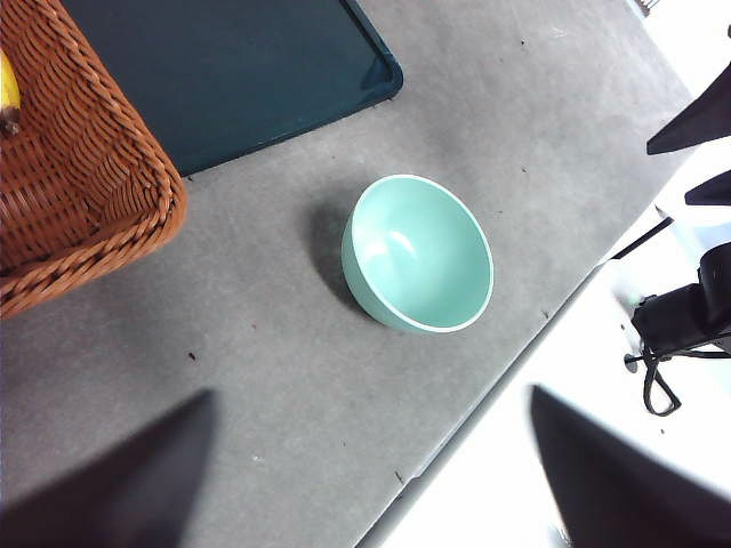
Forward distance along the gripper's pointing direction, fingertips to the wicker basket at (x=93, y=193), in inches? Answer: 7.5 inches
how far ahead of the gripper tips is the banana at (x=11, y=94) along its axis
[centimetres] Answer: 18.1 centimetres
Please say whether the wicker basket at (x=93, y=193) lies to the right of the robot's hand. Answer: No
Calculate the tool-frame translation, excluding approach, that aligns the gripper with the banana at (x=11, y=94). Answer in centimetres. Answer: 18.9 centimetres left and 6.5 centimetres up
